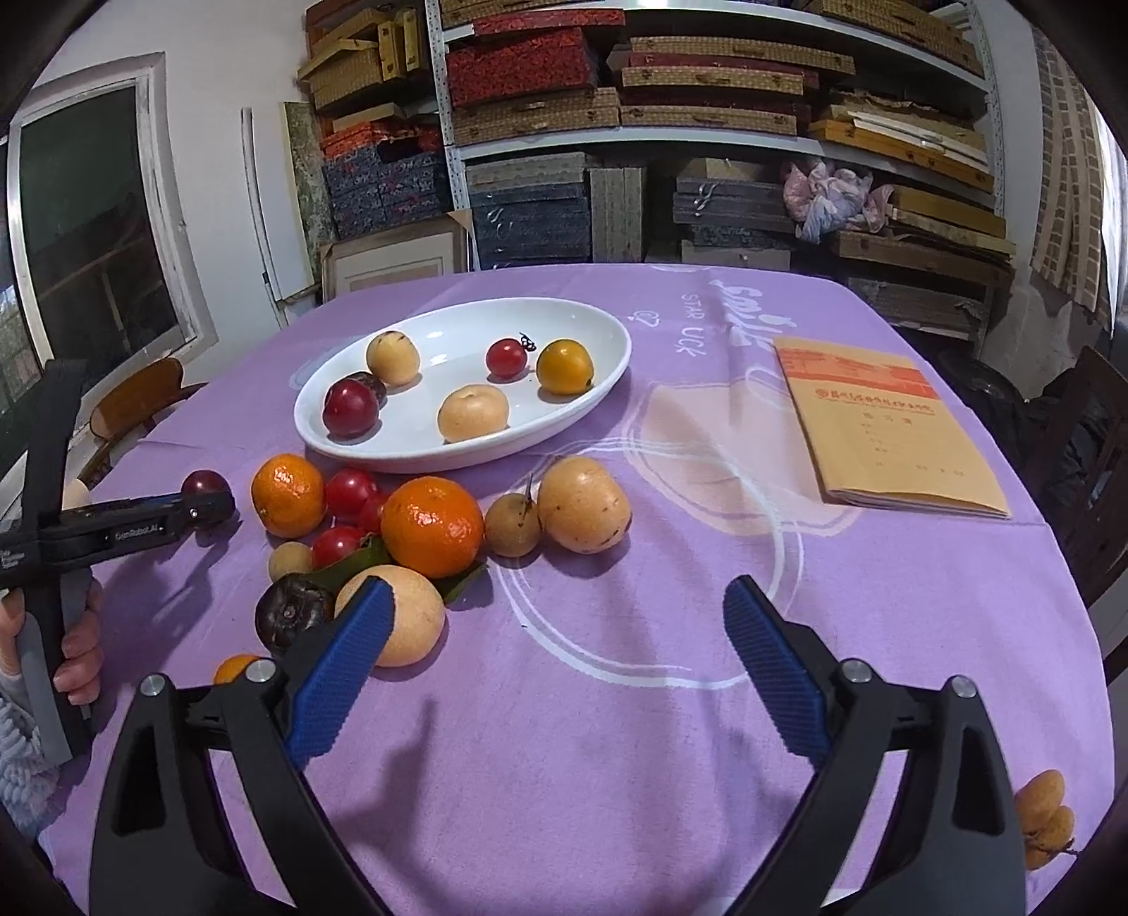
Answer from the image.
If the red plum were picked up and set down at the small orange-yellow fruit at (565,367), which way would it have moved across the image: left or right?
Right
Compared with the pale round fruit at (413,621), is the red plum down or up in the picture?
Up
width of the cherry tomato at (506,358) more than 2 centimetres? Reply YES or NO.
YES
